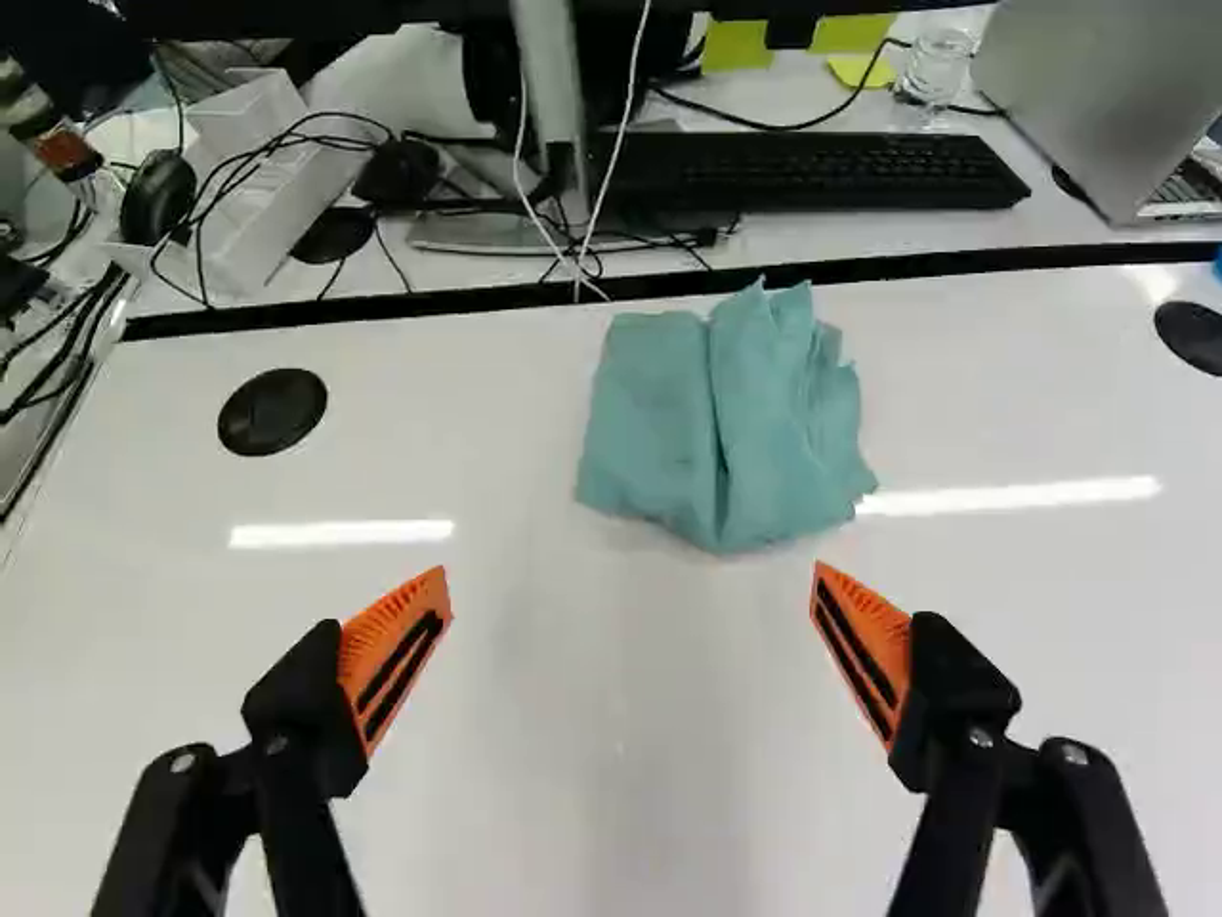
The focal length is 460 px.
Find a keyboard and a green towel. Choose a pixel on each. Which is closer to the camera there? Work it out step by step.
Keyboard: at (669, 172), depth ≈ 45.0 cm
Green towel: at (728, 415), depth ≈ 33.2 cm
Compare the depths: 33.2 < 45.0
Closer to the camera: green towel
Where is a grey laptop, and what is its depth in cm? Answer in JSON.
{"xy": [1110, 85], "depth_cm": 41.2}
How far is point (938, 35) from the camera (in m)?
0.460
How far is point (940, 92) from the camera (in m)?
0.487
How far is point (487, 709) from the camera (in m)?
0.276
